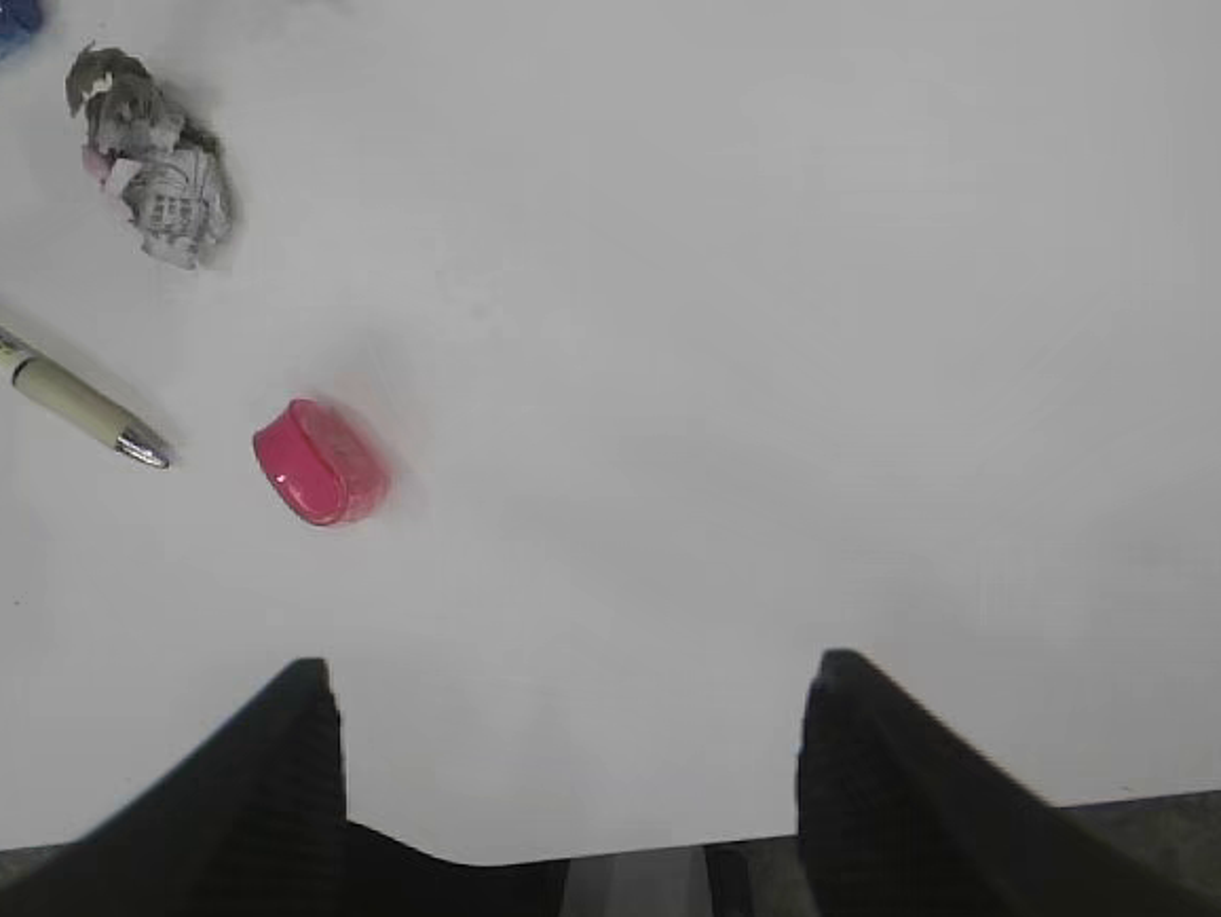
Tell me the distance from the viewpoint to the paper near 155,163. -> Around 12.5in.
From this photo, how wide is the pink sharpener near 313,455? -> Around 1.5in.
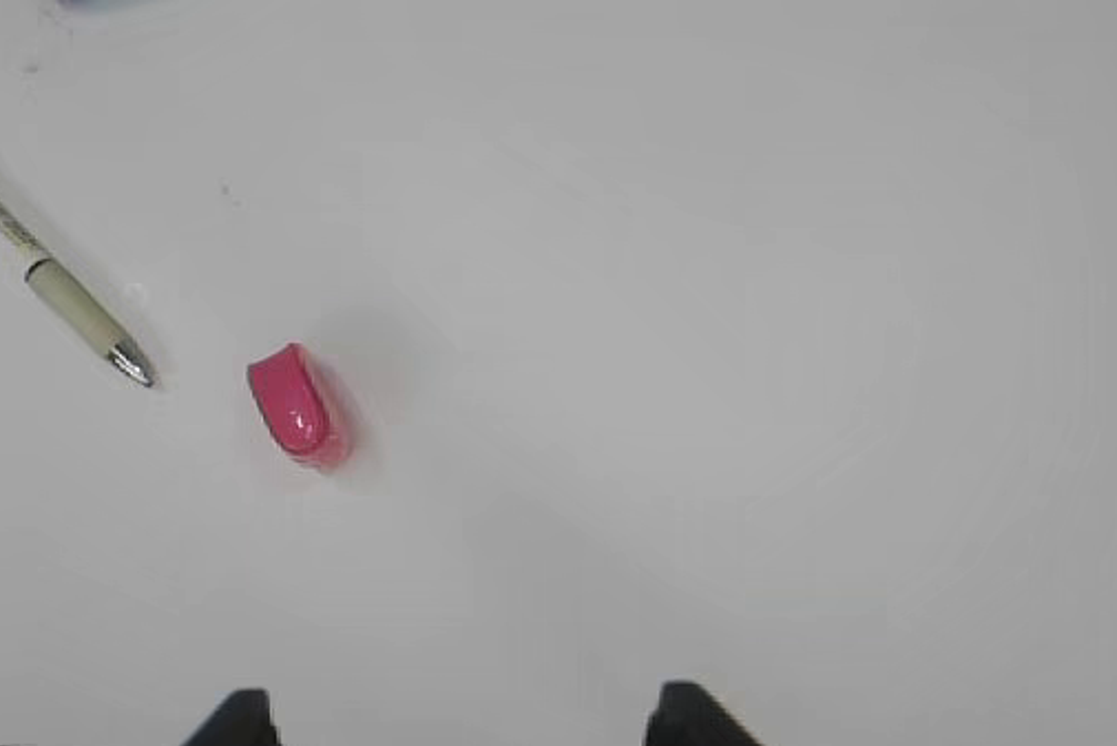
Tell me the distance from the viewpoint to the pink sharpener near 297,403. -> Around 13.0in.
